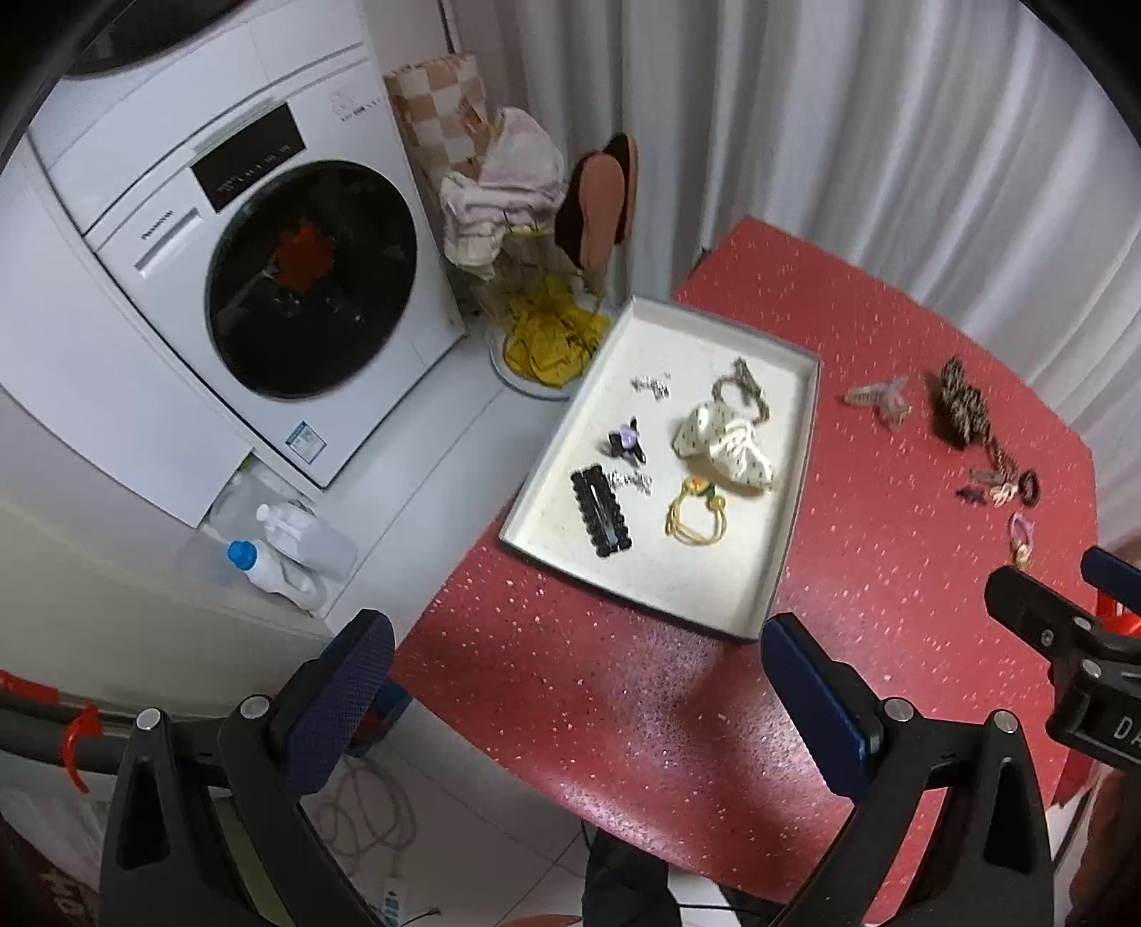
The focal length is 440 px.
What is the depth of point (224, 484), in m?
0.718
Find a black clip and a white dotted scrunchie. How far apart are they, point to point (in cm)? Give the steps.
Black clip: pixel (600, 509), depth ≈ 35.6 cm
White dotted scrunchie: pixel (729, 445), depth ≈ 32.1 cm
Gap across the image ≈ 10.9 cm
Depth gap = 35.6 − 32.1 = 3.5 cm
Distance = √(gap across the image² + depth gap²) = √(10.9² + 3.5²) = 11.4 cm
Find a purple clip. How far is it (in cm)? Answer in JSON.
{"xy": [627, 439], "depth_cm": 36.2}
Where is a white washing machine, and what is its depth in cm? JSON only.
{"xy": [234, 299], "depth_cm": 53.2}
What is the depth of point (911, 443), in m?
0.374
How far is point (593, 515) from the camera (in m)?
0.354
